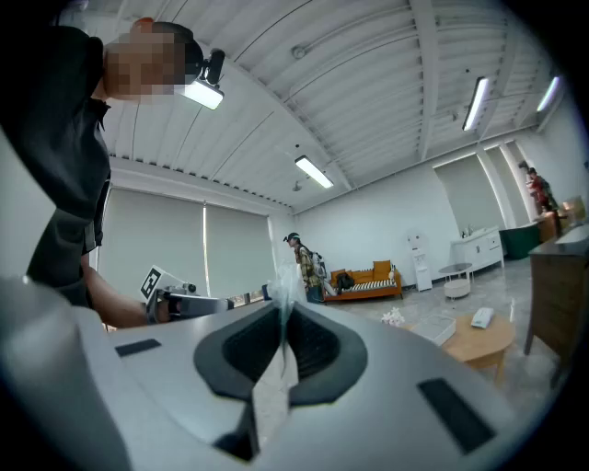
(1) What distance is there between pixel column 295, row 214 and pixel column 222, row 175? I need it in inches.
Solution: Estimated: 107.8 in.
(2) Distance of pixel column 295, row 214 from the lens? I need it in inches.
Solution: It's about 180.6 in away.
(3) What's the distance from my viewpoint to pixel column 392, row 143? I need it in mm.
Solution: Roughly 2054 mm from the viewpoint.
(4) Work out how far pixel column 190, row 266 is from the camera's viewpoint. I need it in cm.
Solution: About 204.0 cm.
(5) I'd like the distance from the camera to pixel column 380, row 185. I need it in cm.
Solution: 302.9 cm, roughly.
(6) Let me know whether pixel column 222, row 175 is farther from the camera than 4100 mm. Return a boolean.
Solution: False
